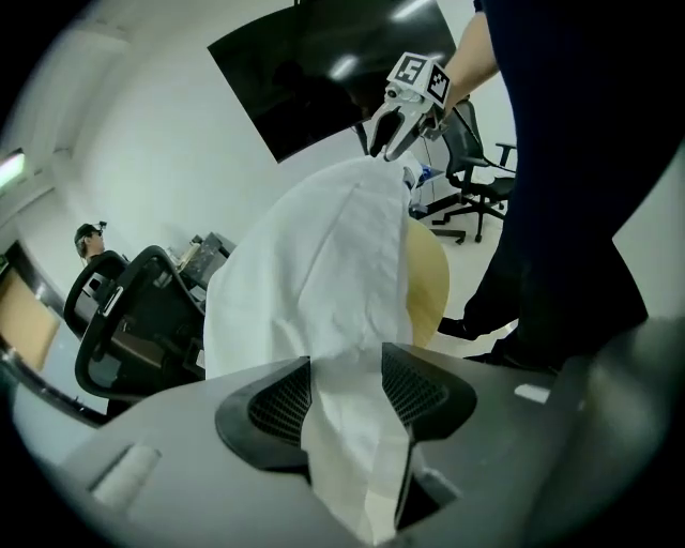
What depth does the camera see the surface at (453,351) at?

About 28.6 inches from the camera.

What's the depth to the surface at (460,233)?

I'd estimate 43.1 inches.

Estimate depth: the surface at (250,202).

It's about 44.3 inches away.

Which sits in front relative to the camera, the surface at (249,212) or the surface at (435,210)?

The surface at (249,212), by the look of it.

